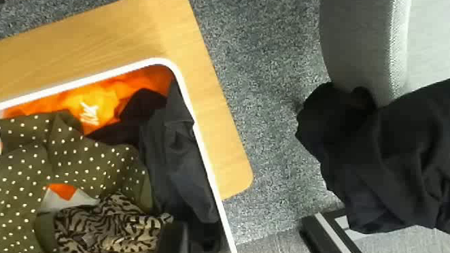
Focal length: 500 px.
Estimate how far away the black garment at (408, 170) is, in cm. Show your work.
True size ≈ 14.8 cm
Endpoints: (407, 93), (410, 225)
Apparent size = √((410 − 407)² + (225 − 93)²) = 132 px
Depth = focal length × true size / apparent size = 500 × 14.8 / 132 = 56.1 cm
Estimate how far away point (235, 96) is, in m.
1.37
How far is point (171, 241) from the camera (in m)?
0.14
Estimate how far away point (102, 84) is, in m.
0.62
